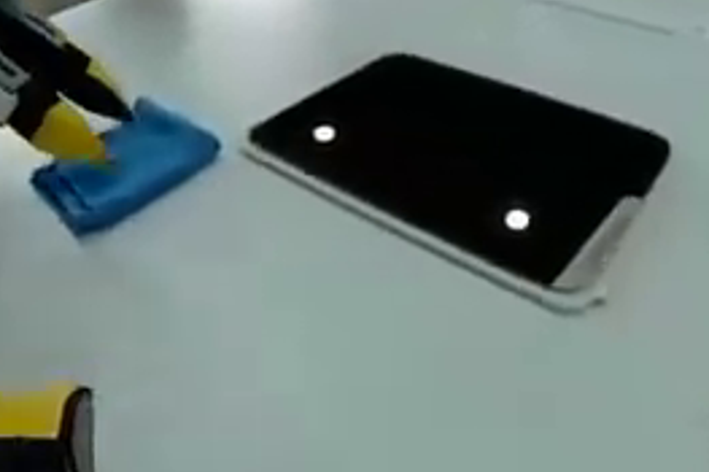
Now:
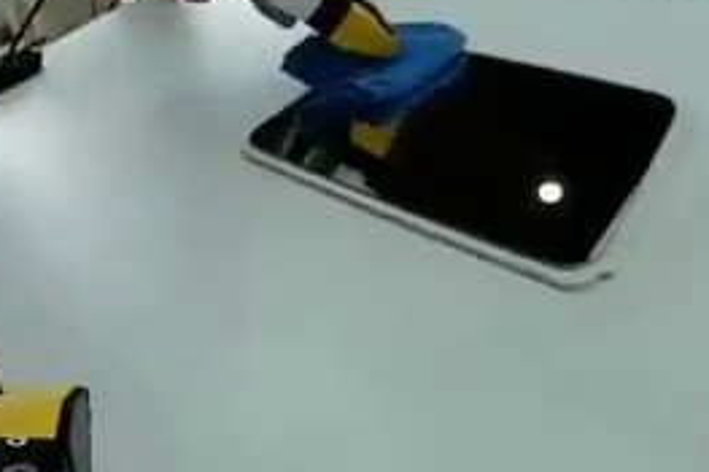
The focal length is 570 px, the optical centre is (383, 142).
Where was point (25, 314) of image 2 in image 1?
[9, 291]
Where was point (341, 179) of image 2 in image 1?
[340, 185]
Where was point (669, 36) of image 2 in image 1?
[664, 77]
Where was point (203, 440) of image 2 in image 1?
[193, 434]
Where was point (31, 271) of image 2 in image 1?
[16, 247]
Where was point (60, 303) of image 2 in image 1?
[46, 283]
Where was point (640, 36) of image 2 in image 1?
[636, 74]
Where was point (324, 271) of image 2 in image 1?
[321, 274]
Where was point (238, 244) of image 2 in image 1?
[234, 240]
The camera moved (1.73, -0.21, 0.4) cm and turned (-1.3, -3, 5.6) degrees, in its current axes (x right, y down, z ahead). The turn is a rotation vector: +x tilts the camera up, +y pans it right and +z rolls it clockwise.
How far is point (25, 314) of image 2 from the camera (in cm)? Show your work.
Match in image 1: (9, 291)
Lens distortion: too large to triangulate
Depth ≈ 25.2 cm
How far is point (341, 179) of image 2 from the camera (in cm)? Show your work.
Match in image 1: (340, 185)
Lens distortion: small
Without the rotation = (340, 185) rotated by (1.3, 3, -5.6) degrees = (374, 174)
Disparity in x = 374 - 341 = 33 px
Pixels from centre = 374 - 383 = -9 px
Depth = (focal length × move right - pixels from centre × move ahead) / disparity = (570 × 1.73 - (-9) × 0.4) / 33 = (986.1 - (-3.6)) / 33 = 989.7 / 33 = 30.0 cm
